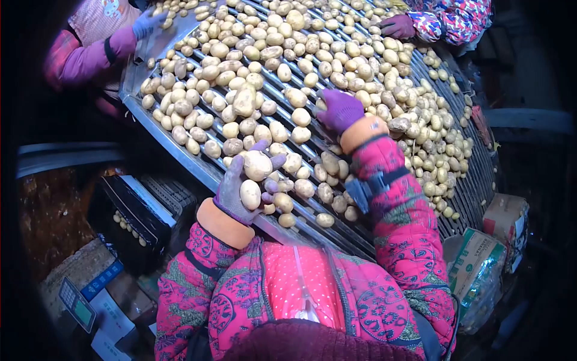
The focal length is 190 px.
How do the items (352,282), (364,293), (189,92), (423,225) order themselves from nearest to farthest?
(364,293), (352,282), (423,225), (189,92)

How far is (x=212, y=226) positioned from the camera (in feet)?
0.900

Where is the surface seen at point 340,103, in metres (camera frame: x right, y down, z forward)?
(0.084, -0.156, 0.332)

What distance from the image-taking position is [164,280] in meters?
0.241

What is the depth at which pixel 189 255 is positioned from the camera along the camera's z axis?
0.286 meters

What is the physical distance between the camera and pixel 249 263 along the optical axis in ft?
0.912

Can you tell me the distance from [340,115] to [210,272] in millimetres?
380

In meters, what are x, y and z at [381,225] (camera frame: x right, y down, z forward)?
(0.152, 0.077, 0.307)

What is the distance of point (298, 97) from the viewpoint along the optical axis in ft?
1.297

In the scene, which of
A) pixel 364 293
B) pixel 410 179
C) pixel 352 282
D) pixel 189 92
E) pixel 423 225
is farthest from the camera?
pixel 189 92

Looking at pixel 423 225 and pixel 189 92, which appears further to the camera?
pixel 189 92

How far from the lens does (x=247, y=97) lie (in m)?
0.350

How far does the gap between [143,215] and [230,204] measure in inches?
24.20

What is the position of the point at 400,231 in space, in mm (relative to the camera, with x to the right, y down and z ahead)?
(163, 78, 256)

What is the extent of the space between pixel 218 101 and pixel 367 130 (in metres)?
0.329

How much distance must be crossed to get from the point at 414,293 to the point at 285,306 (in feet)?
0.537

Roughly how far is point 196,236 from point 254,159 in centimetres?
17.0

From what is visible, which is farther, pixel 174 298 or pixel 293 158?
pixel 293 158

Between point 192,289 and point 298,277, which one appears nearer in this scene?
point 298,277

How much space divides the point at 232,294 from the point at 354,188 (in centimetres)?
27.2

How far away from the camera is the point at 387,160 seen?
28.9 centimetres

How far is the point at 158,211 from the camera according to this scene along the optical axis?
0.698 m

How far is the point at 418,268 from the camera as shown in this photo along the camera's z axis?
0.194 metres
